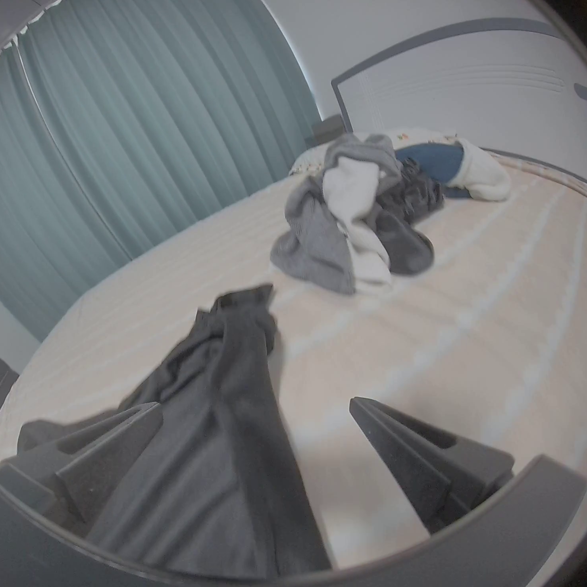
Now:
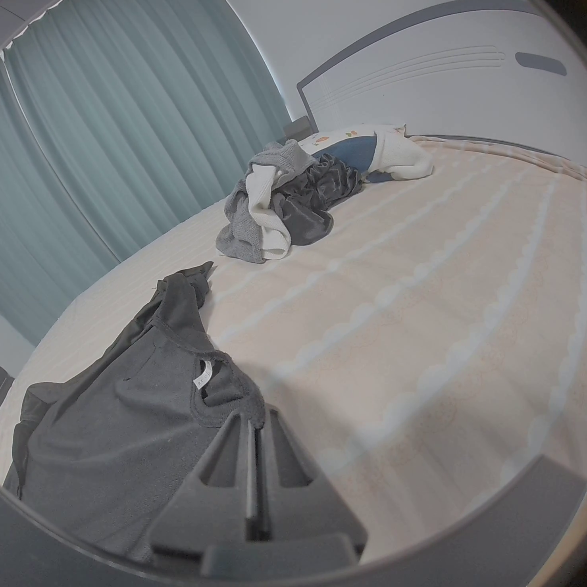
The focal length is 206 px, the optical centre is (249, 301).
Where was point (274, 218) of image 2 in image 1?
[371, 236]
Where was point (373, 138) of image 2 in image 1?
[455, 148]
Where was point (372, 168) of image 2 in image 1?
[453, 182]
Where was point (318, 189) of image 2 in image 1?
[406, 200]
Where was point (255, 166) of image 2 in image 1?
[345, 160]
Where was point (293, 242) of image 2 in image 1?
[392, 270]
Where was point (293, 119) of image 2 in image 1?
[323, 118]
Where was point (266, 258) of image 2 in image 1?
[357, 290]
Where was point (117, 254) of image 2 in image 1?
[128, 250]
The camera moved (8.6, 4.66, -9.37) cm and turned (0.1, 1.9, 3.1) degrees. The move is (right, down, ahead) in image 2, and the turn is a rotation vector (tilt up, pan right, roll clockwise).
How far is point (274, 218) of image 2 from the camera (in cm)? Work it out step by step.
In image 1: (371, 236)
Lens distortion: too large to triangulate
Estimated depth ≈ 29.3 cm
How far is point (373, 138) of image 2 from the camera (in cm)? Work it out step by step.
In image 1: (455, 148)
Lens distortion: too large to triangulate
Estimated depth ≈ 30.5 cm
